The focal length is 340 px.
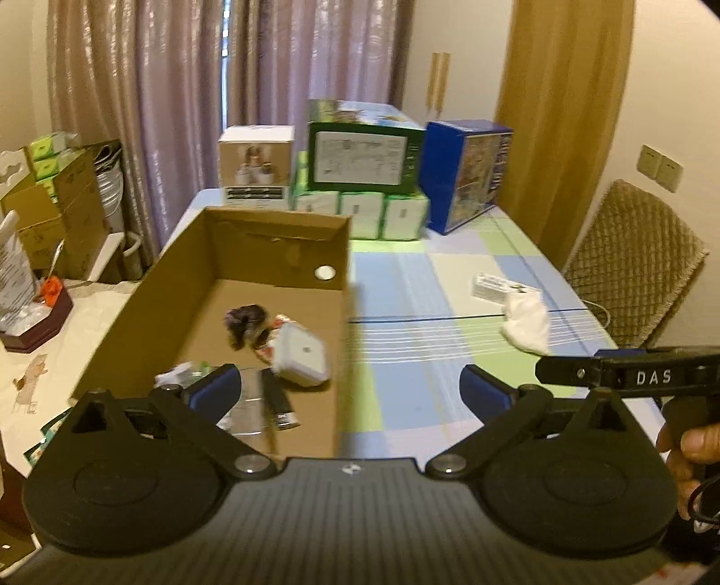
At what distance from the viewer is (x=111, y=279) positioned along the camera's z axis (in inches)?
44.61

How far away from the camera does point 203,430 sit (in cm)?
6.9

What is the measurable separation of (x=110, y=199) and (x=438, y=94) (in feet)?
4.720

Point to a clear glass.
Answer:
[249,405]

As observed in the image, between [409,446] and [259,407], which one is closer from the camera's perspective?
[259,407]

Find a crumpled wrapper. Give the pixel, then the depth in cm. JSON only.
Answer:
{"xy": [180, 371], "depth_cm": 30.7}

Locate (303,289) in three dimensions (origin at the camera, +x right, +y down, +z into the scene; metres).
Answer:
(-0.074, 0.007, 0.517)

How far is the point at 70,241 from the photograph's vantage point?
82.8 centimetres

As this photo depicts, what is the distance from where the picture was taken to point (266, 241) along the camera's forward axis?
0.470 metres

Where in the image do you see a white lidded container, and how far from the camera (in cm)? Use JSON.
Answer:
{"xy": [301, 355], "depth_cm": 35.3}

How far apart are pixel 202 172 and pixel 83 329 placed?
1.048 meters

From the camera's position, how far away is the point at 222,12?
101.5cm

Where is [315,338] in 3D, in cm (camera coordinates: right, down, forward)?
(-4.2, 6.3, 38.7)

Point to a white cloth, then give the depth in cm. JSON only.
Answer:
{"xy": [527, 321], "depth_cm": 45.7}

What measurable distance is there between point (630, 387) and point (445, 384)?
28.0cm

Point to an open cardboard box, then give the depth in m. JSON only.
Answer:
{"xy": [333, 288], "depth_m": 0.519}

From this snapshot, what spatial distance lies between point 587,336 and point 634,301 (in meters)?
0.489

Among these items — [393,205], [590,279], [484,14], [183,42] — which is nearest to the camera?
[393,205]

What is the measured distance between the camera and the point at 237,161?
0.554m

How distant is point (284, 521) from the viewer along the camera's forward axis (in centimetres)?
4.4

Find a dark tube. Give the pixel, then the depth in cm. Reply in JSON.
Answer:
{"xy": [280, 400], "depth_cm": 34.0}

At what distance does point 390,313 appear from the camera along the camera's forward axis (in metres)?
0.499

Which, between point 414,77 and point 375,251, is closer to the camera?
point 375,251
